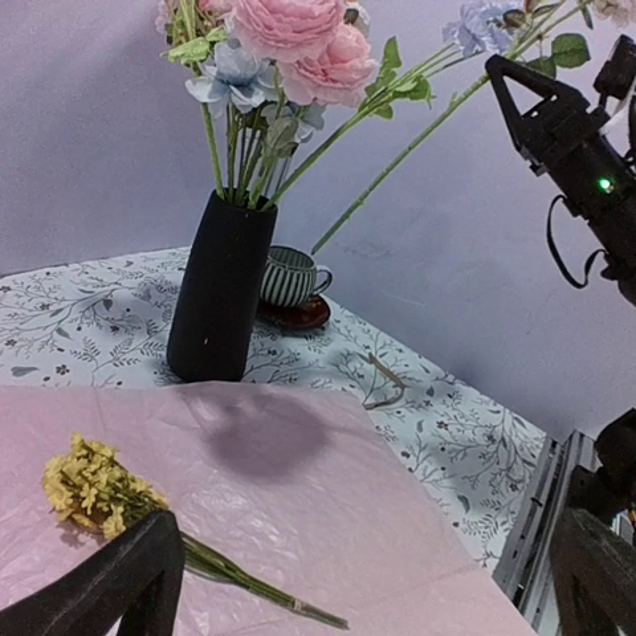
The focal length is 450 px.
In this image, which is closer: the cup or the black vase?
The black vase is nearer the lens.
Determine whether the black vase is narrower than 20 centimeters. Write 1 for yes and 0 for no.
1
